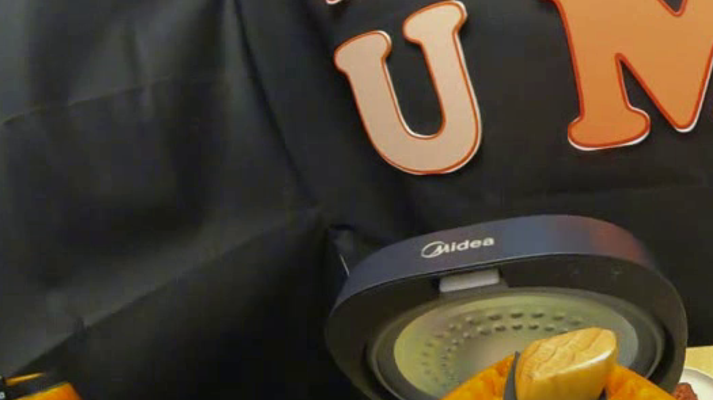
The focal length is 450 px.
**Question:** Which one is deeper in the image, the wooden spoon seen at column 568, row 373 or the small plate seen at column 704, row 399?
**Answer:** the small plate

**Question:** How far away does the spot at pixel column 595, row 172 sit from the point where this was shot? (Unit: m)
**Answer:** 0.566 meters or so.

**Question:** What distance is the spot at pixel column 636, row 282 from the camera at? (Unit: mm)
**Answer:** Roughly 178 millimeters from the viewpoint.

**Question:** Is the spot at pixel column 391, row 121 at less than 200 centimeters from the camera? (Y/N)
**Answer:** Y.

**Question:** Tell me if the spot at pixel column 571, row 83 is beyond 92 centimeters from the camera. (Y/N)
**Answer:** N.

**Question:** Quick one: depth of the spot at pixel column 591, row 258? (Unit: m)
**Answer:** Depth: 0.175 meters.

